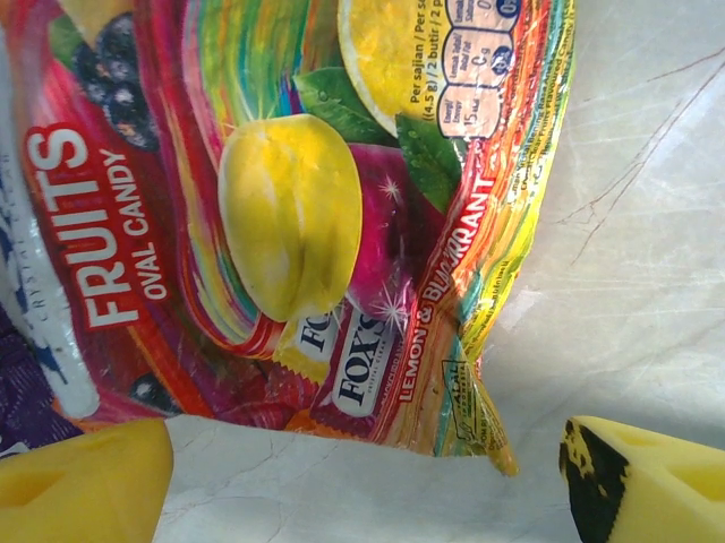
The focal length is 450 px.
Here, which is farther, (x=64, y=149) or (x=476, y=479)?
(x=476, y=479)

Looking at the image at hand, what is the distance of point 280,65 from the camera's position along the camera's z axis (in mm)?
75

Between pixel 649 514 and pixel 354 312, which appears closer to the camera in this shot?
pixel 649 514

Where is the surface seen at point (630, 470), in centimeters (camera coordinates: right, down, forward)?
(4.3, 3.1, 7.0)

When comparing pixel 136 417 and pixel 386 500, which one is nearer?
pixel 136 417

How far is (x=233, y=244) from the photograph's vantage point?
0.096 meters

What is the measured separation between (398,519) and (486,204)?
0.460 ft

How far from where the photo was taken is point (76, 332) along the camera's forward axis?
0.104 meters

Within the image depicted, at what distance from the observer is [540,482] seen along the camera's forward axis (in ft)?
0.479

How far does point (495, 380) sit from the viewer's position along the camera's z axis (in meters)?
0.132

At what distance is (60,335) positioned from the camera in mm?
105

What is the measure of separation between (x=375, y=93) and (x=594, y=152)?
53mm

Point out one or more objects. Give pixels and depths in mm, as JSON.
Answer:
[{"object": "packet", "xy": [296, 204], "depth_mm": 89}]

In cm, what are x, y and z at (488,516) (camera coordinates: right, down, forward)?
(4.8, 8.8, 16.0)

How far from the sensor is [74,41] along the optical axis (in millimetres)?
81

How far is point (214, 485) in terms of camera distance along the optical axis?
0.641 feet
